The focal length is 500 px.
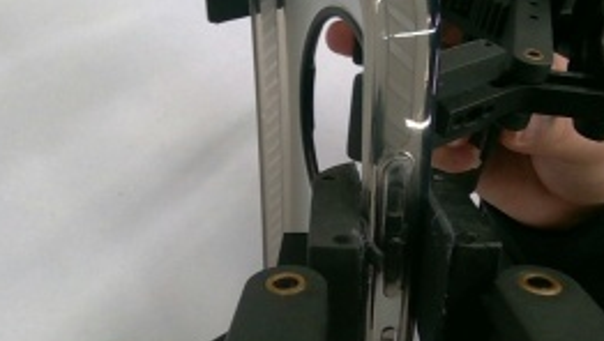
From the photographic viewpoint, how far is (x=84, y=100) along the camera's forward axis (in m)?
0.245

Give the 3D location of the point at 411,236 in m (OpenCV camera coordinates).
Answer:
(0.020, 0.012, 0.088)

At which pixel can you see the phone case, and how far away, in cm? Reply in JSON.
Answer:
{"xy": [383, 190], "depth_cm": 8.6}

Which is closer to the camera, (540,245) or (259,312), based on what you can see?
(259,312)

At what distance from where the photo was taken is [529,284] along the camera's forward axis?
0.072 meters

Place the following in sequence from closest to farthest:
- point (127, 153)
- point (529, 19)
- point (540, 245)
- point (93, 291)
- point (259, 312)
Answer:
point (259, 312) → point (529, 19) → point (93, 291) → point (127, 153) → point (540, 245)

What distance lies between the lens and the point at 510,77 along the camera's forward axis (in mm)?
130

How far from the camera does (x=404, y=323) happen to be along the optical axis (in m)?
0.090

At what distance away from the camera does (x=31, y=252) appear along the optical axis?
195 mm

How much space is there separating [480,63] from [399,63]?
52mm

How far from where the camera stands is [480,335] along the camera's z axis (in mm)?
77

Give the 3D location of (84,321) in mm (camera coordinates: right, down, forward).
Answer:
(-84, 58, 194)

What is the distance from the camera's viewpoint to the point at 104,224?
0.720 feet

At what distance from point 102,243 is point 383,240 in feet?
0.531

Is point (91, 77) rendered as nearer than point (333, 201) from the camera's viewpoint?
No

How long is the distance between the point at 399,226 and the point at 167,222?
17.3cm

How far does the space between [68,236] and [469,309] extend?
7.01 inches

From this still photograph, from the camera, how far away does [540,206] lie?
0.272m
